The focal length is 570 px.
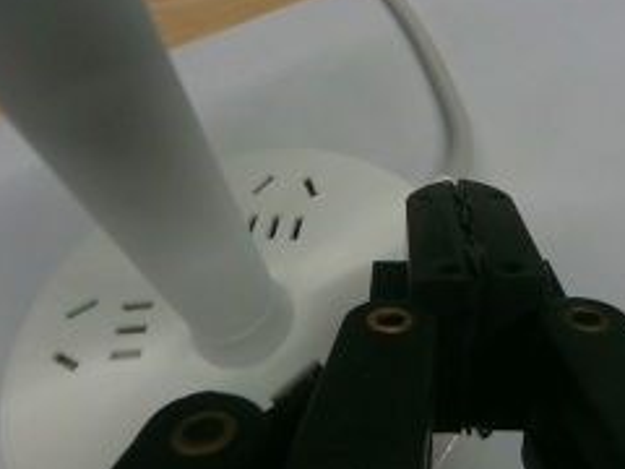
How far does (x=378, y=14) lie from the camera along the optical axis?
253 mm

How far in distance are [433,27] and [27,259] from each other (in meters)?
0.183

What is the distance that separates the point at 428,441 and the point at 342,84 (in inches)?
7.59

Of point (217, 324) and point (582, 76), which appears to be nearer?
point (217, 324)

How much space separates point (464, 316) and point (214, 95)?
190 millimetres

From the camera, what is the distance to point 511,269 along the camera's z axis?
0.258 feet

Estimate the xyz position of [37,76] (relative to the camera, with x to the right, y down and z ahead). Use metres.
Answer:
(-0.032, -0.019, 0.072)

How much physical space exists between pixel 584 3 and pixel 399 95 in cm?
10.0

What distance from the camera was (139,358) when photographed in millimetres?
141

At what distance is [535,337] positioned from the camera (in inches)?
2.89

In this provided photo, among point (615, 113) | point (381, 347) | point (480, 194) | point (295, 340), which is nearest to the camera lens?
point (381, 347)

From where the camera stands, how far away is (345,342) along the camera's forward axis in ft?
0.229

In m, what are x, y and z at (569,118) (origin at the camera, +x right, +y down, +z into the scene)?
(0.095, -0.043, 0.196)

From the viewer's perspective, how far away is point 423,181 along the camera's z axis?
0.635ft

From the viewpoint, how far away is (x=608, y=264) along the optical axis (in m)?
0.161

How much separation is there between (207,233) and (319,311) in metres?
0.045

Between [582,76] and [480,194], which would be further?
[582,76]

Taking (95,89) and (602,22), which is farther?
(602,22)

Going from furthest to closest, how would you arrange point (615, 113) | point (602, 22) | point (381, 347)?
point (602, 22) > point (615, 113) > point (381, 347)

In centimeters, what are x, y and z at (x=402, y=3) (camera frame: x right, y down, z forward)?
(4.1, -10.5, 24.9)

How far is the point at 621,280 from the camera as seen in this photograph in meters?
0.157

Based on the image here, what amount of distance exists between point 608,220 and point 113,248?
0.148m

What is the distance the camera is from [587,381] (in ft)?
0.193
